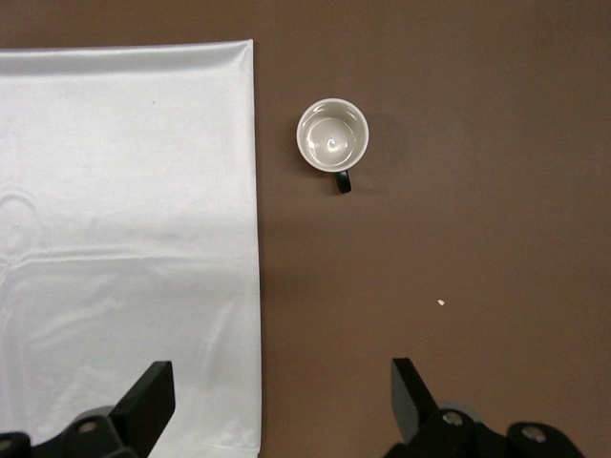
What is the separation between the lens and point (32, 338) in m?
0.63

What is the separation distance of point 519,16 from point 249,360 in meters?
0.67

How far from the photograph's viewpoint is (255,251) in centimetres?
59.3

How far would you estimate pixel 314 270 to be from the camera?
595 millimetres

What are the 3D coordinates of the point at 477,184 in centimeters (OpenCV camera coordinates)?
(26.1, -7.1, 56.5)

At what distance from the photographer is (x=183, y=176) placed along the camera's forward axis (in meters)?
0.58

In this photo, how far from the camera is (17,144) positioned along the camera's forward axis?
1.926ft

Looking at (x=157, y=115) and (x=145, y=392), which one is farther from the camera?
(x=157, y=115)

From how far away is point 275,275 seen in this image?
0.60m

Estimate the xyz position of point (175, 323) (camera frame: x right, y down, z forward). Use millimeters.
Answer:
(-222, 157, 617)

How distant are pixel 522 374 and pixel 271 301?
0.43 m

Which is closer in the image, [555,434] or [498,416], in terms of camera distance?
[555,434]

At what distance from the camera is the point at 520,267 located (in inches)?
22.77

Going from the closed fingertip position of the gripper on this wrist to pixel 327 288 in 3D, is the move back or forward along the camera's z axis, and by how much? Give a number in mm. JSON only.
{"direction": "forward", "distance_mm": 435}

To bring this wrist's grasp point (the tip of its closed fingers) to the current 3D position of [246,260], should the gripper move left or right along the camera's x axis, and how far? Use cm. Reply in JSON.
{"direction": "left", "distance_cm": 8.7}

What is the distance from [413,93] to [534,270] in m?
0.33

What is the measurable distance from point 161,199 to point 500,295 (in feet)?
1.85

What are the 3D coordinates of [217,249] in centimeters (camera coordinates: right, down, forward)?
(-14.6, 3.1, 59.6)

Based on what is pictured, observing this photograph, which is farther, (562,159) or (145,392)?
(562,159)

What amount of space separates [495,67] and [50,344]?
33.51 inches

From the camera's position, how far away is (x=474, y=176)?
1.849 feet

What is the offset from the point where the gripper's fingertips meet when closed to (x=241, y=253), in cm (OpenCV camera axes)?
(-9.6, -2.3, 43.1)

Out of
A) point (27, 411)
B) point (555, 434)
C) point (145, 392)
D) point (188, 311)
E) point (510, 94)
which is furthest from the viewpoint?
point (27, 411)

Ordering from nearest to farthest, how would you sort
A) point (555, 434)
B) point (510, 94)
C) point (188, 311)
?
point (555, 434)
point (510, 94)
point (188, 311)

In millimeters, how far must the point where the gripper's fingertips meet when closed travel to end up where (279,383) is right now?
503

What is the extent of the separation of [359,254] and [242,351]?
0.832 ft

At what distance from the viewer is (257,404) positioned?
0.63 m
